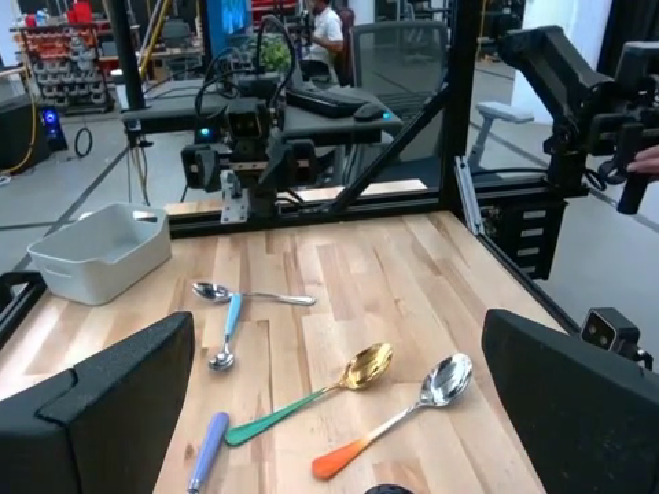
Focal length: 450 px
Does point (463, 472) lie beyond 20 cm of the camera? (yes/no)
Yes.
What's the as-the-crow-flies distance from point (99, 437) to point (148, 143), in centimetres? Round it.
138 cm.
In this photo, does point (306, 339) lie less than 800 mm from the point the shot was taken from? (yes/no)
Yes.
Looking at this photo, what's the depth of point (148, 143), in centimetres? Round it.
130 cm.
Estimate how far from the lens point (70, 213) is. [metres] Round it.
3.15 m.
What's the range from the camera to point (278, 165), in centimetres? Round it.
58 cm.
